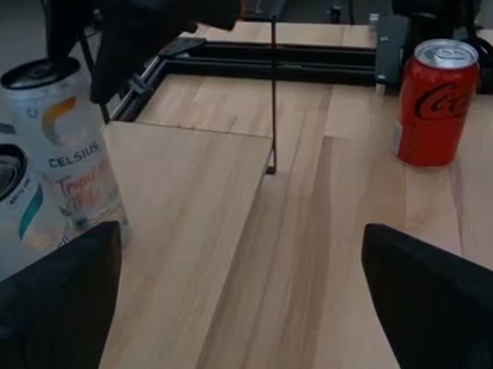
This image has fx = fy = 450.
> How much distance separates the camera from the red can @ (x=440, y=80)?
40.8 cm.
> The gripper must shift which way to line up with the red can @ (x=440, y=80), left or right?
Right.
